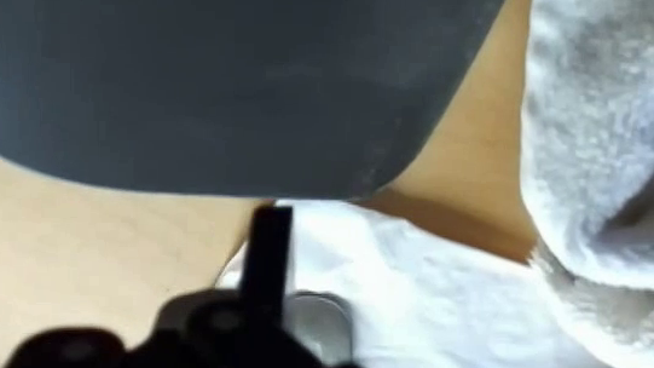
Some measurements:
what is distance of the dark grey spatula at pixel (210, 5) to the camera
Use inches.
Answer: 6.4 inches
Which of pixel (266, 271) or pixel (429, 294) is the shorter distance from the camera?
Answer: pixel (266, 271)
From the camera's viewpoint, is pixel (194, 332) closer in than pixel (192, 47)? (yes/no)
Answer: yes
distance from camera to pixel (488, 15)? Use inches.
Answer: 7.6 inches
does pixel (466, 23) exceed 10 inches in distance from the camera
(yes/no)
Answer: no
Distance of pixel (429, 294) relative to the dark grey spatula at pixel (210, 5)? Use inches.
Answer: 4.6 inches
Is the camera more than 20 inches away from pixel (237, 222)? (yes/no)
Answer: no
Next, the distance between pixel (266, 271) and pixel (194, 332). Use inches.
Answer: 0.8 inches
